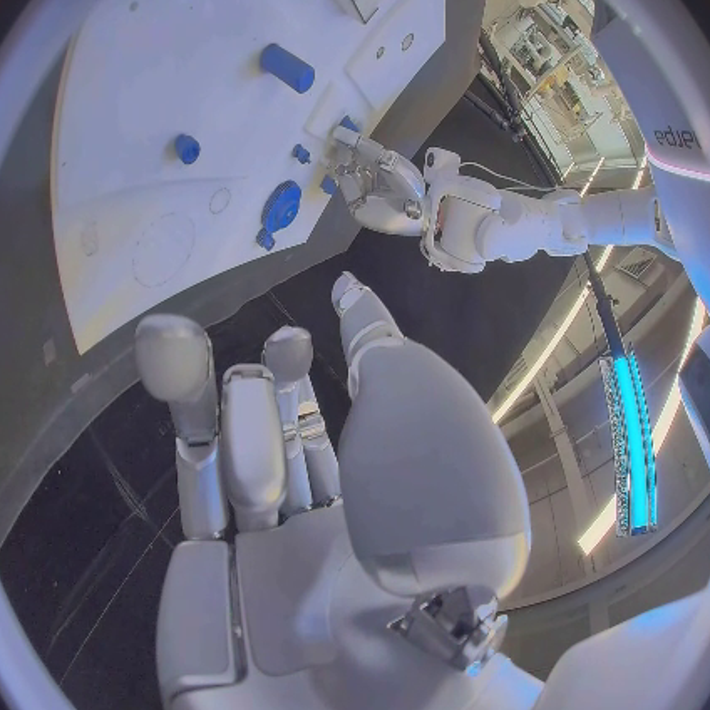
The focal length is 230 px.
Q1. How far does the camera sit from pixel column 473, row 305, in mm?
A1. 1026

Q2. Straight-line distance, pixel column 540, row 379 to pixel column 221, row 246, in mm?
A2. 2944

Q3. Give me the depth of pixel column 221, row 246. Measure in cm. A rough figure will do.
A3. 22

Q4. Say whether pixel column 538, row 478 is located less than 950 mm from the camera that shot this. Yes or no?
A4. No.

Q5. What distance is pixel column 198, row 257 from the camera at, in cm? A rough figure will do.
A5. 19

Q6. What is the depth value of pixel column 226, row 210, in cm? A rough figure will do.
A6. 19

